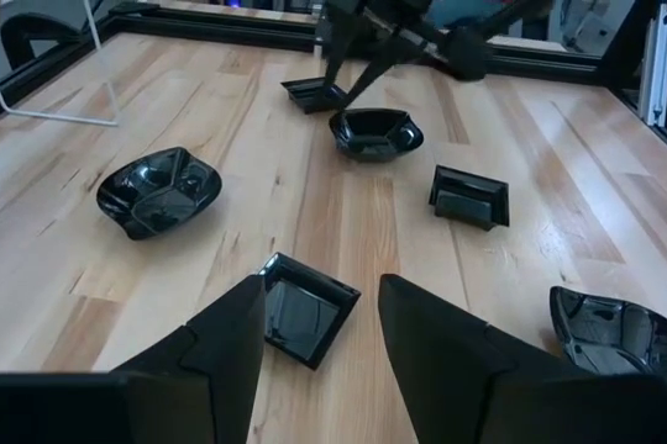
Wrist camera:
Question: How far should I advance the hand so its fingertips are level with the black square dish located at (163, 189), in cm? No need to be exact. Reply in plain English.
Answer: Looking down the gripper's axis, the fingertips are behind the black square dish located at (163, 189) by 19 cm.

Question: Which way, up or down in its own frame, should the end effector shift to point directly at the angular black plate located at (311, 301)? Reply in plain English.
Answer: To aim directly at the angular black plate located at (311, 301), the end effector must shift, in its own frame, down.

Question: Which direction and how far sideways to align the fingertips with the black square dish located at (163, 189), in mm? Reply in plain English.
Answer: Seen from the wrist camera, the black square dish located at (163, 189) is offset from the fingertips by 104 mm to the left.

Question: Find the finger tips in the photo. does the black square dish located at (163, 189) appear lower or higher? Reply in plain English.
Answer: In the photo, the black square dish located at (163, 189) appears higher than the finger tips.

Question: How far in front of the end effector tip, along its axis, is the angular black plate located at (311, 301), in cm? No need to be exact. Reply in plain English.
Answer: Measured along the approach axis, the fingertips are short of the angular black plate located at (311, 301) by 12 cm.

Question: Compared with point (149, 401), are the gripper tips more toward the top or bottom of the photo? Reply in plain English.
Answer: The gripper tips are nearer the top of the photo than point (149, 401).

